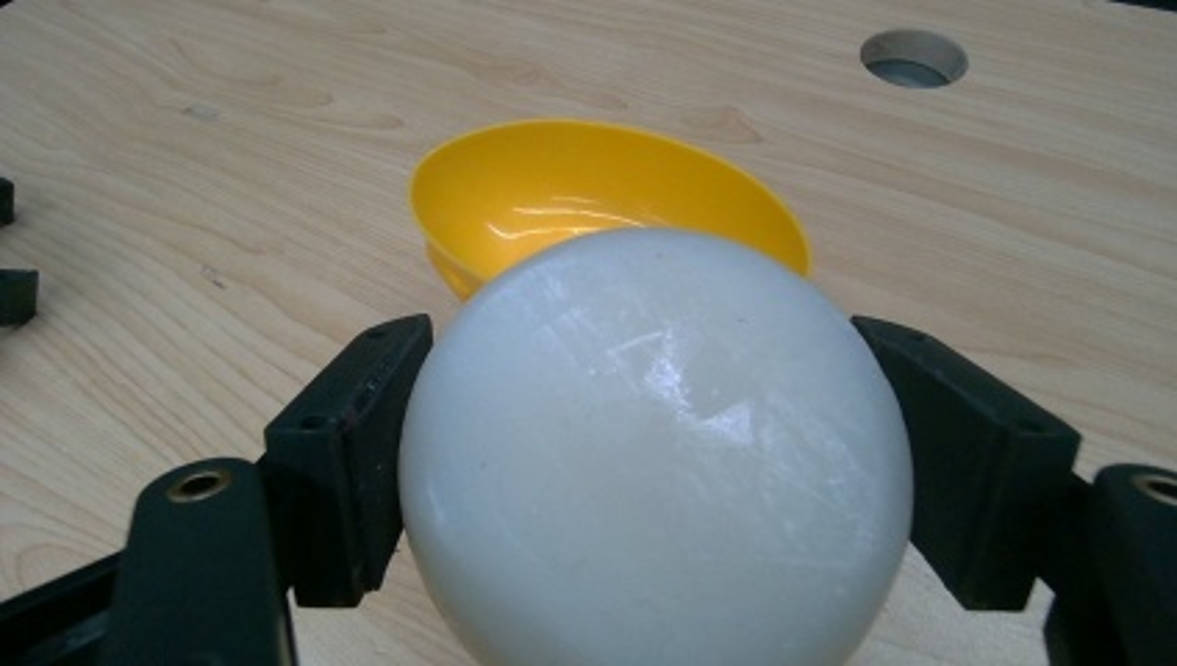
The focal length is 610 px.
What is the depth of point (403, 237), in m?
0.259
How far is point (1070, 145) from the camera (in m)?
0.259
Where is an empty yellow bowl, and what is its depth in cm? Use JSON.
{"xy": [556, 187], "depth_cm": 21.7}
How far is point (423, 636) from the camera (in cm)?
17.2
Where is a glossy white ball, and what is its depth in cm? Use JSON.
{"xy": [653, 459], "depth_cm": 6.6}
